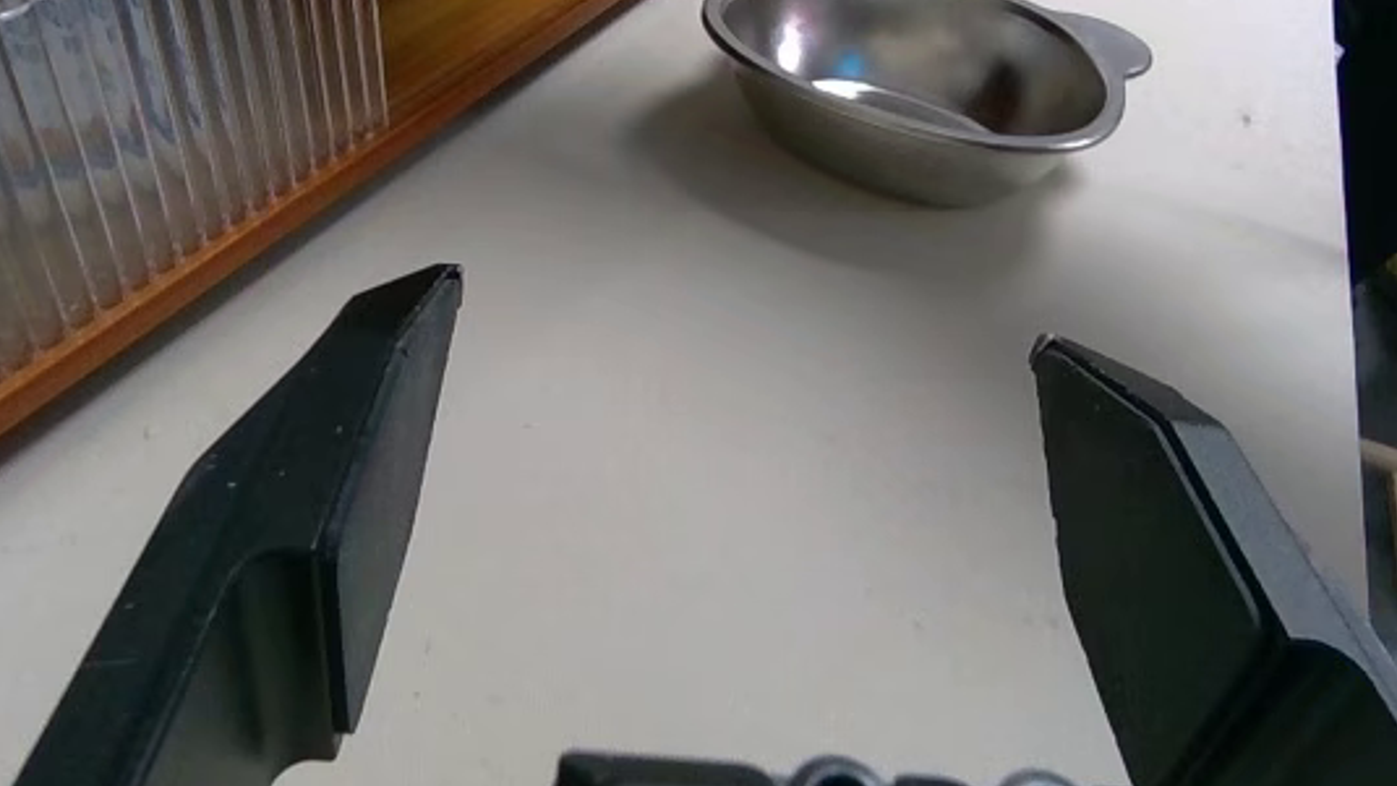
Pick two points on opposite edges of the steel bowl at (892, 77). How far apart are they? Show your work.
Physical size ≈ 13.4 cm
Endpoints: (705, 21), (1103, 140)
Apparent size = √((1103 − 705)² + (140 − 21)²) = 415 px
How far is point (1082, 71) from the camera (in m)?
0.36
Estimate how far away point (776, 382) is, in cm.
27.8
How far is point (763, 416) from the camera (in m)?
0.27
